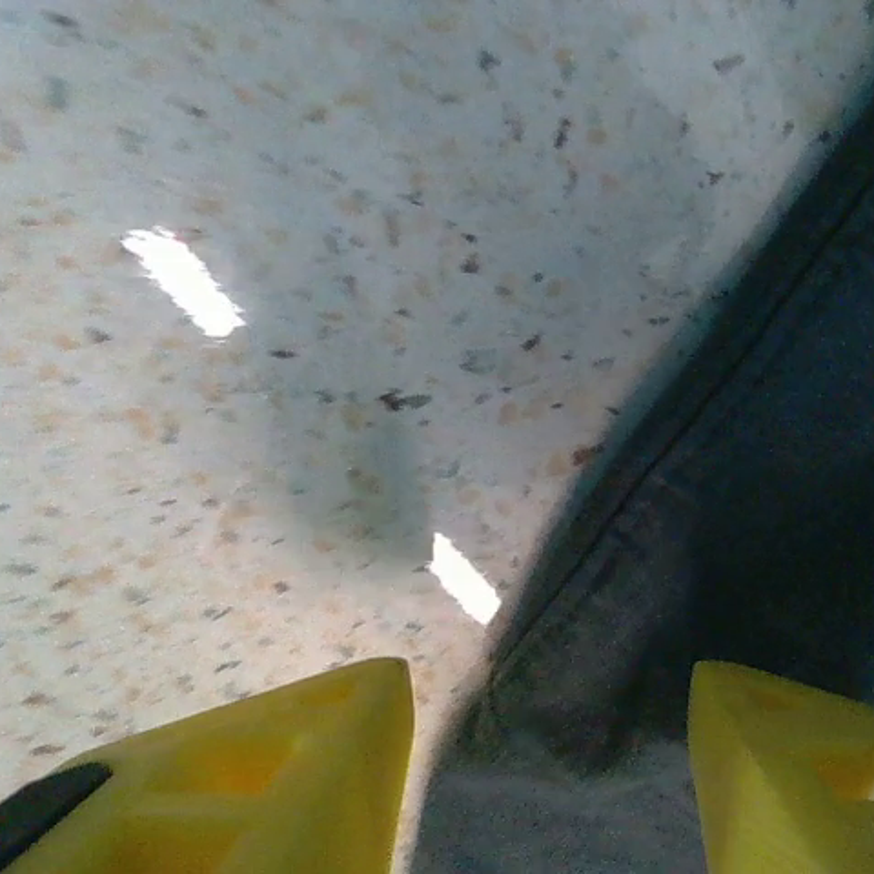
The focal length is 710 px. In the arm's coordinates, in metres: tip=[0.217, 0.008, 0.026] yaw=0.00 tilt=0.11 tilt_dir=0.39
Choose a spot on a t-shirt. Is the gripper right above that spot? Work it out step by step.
T-shirt: at (869, 456)
Going straight down, the gripper lands at: (539, 612)
Error right in the image: about 0.046 m
Error up in the image: about 0.026 m
Image right, in the arm's axes = (cos(yaw), sin(yaw)) = (cos(0.00), sin(0.00)) = (1.000, 0.000)
Image up, in the arm's axes = (-sin(yaw), cos(yaw)) = (0.000, 1.000)
Move = error right * image right + error up * image up = 0.046 * (1.000, 0.000) + 0.026 * (0.000, 1.000) = (0.046, 0.026) m
New position = tip + move = (0.217, 0.008) + (0.046, 0.026) = (0.263, 0.034) m
Length of the move = sqrt(0.046^2 + 0.026^2) = 0.053 m
Lined up (within 0.02 m)? 0.053 >= 0.02, so no
